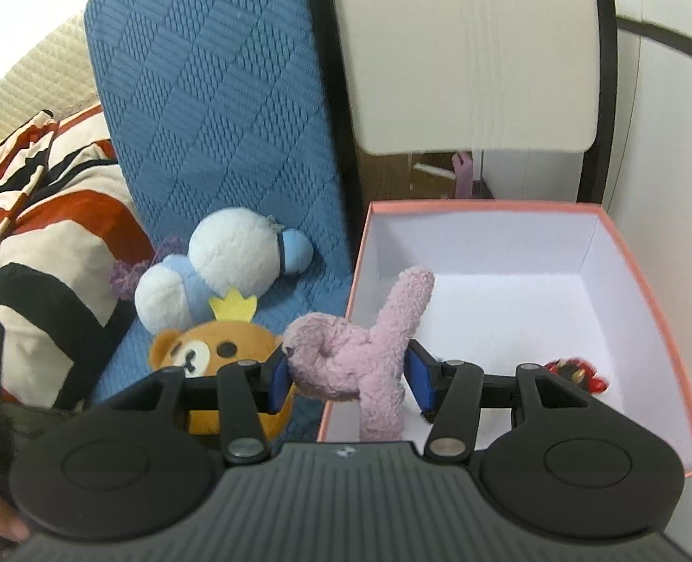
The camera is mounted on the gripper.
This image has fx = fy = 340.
Prompt: Quick one: the pink plush rabbit located at (361, 350) nearer the lens than the blue quilted sofa cushion located at (212, 119)?
Response: Yes.

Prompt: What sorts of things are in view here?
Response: There are a fuzzy pink plush held by a black gripper, a bear plush, a white and light blue plush, a white bin with a pink rim, a blue quilted cover and a striped fabric.

Prompt: How far off is the pink box located at (644, 313) from whoever took this picture?
Response: 0.244 m.

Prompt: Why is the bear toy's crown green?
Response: It isn't green; the crown is yellow.

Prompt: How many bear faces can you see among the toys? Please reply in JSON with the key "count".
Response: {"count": 1}

